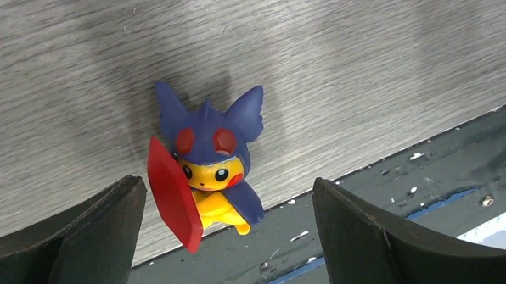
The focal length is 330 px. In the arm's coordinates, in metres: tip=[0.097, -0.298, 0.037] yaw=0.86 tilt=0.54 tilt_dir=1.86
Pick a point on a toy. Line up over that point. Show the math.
Toy: at (201, 190)
Spot straight below the gripper: (227, 182)
Error right in the image: about -0.013 m
Error up in the image: about 0.001 m
Image right, in the arm's axes = (cos(yaw), sin(yaw)) = (cos(0.86), sin(0.86)) = (0.652, 0.758)
Image up, in the arm's axes = (-sin(yaw), cos(yaw)) = (-0.758, 0.652)
Move = error right * image right + error up * image up = -0.013 * (0.652, 0.758) + 0.001 * (-0.758, 0.652) = (-0.009, -0.009) m
Goal = tip + move = (0.097, -0.298) + (-0.009, -0.009) = (0.088, -0.307) m
Distance to move = sqrt((-0.009)^2 + (-0.009)^2) = 0.013 m
Lined up before the move (within 0.02 m)? 0.013 < 0.02, so yes
